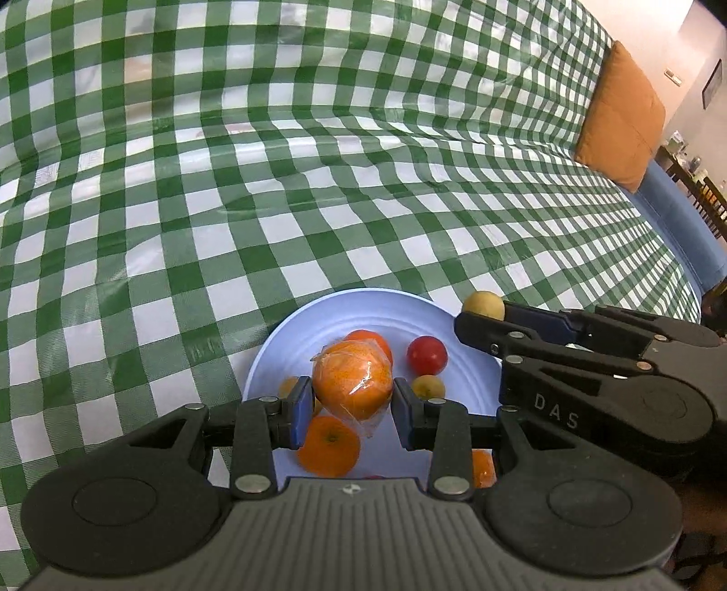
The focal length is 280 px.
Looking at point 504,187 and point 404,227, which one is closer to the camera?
point 404,227

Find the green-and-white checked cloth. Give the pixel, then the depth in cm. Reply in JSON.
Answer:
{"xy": [227, 182], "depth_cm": 25.4}

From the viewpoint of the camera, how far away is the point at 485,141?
0.480m

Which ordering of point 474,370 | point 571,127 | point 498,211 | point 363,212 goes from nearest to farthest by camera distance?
point 474,370, point 363,212, point 498,211, point 571,127

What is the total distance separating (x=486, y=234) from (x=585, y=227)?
0.960ft

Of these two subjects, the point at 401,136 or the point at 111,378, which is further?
the point at 401,136

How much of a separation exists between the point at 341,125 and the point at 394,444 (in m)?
0.345

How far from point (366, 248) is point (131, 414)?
0.204 meters

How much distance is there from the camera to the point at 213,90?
0.264 metres

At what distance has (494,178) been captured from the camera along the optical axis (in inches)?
16.08

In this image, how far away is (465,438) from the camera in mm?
77

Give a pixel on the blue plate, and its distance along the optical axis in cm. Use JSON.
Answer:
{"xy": [318, 328], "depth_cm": 18.9}

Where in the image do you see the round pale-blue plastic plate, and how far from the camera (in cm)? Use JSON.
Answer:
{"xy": [282, 346], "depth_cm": 17.3}

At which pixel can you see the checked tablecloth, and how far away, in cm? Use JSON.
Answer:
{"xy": [227, 205], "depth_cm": 24.0}

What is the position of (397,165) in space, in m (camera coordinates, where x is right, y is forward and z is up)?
(0.047, 0.335, 0.152)

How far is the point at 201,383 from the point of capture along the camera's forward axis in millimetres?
166

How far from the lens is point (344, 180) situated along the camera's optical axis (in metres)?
0.294

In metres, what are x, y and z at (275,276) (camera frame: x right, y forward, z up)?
(-0.056, 0.216, 0.017)

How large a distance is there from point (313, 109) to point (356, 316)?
287 millimetres

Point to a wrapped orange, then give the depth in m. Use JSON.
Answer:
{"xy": [352, 387], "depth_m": 0.125}

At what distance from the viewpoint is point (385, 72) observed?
1.123 feet

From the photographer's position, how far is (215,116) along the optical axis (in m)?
0.286
